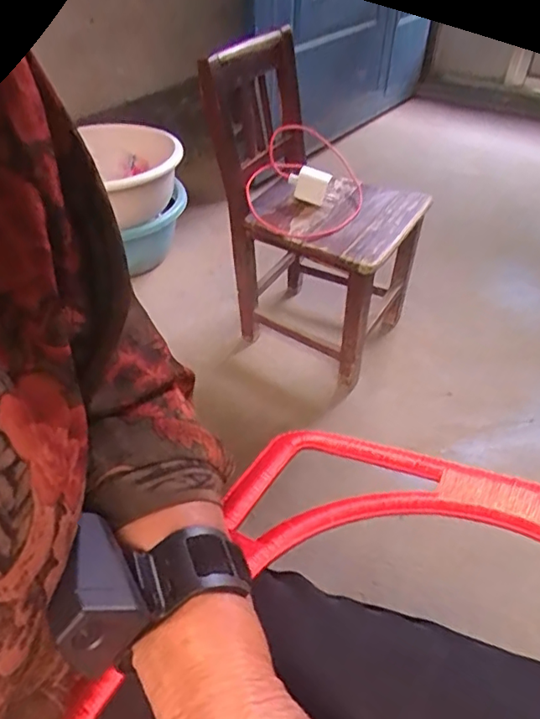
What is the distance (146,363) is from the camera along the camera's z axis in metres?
0.34

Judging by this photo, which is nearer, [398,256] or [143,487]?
[143,487]

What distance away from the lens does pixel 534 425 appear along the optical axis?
1129 mm

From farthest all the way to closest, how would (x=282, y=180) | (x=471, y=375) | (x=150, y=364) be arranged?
(x=471, y=375)
(x=282, y=180)
(x=150, y=364)

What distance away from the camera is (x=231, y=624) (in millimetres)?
237

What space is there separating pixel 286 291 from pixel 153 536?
4.153ft

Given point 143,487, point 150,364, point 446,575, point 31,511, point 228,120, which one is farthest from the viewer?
point 228,120

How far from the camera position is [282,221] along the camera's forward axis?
1115mm

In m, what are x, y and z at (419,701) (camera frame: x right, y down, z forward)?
(0.068, 0.155, 0.251)

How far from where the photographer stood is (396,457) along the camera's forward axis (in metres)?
0.42

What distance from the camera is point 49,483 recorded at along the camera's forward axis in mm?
221

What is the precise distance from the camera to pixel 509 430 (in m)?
1.15

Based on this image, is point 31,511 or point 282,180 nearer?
point 31,511

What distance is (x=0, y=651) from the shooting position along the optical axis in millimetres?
192

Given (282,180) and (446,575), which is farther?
(282,180)

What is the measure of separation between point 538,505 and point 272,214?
898 mm

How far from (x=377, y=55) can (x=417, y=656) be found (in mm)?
2809

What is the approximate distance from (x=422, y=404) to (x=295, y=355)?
30.9 centimetres

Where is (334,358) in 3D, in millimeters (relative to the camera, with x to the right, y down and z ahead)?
(139, -3, 1201)

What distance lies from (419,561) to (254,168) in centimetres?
89.5

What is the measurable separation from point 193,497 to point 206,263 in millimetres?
1447

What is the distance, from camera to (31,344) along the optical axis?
0.24 metres

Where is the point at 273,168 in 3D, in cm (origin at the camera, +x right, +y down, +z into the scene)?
(0.8, -39.9, 116.3)
